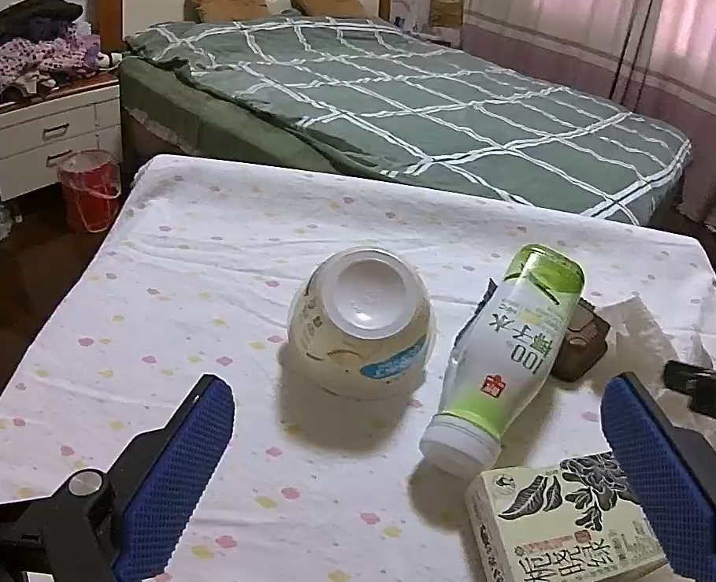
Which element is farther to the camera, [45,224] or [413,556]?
[45,224]

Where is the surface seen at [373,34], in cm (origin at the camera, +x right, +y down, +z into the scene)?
(6.0, -138.8, 237.4)

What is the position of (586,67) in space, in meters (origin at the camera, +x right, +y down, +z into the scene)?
(1.451, -1.434, 2.629)

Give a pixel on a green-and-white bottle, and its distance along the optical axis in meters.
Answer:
(511, 356), 0.249 meters

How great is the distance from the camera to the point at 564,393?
30.7cm

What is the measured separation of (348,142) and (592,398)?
91.7cm

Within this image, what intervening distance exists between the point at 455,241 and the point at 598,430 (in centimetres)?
22.1

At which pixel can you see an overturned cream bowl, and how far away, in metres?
(361, 324), 0.256 metres

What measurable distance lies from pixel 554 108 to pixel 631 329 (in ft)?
5.709

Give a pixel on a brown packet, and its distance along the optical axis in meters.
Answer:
(582, 349), 0.307 meters

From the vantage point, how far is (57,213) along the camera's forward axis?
172.1 centimetres

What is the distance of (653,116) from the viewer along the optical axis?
2.429 m

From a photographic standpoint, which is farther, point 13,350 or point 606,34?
point 606,34

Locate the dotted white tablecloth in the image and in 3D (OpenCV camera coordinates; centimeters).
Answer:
(226,285), at (-10.0, -0.3, 35.9)

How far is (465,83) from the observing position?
1.850 metres

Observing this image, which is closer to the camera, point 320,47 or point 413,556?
point 413,556

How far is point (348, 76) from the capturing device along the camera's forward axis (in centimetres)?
166.5

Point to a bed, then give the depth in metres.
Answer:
(417, 103), 1.486 metres

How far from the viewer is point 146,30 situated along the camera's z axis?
71.01 inches

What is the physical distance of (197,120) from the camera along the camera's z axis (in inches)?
53.91

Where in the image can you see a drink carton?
(566, 538)

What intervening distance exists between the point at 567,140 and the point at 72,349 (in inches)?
58.66

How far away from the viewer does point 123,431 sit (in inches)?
9.68
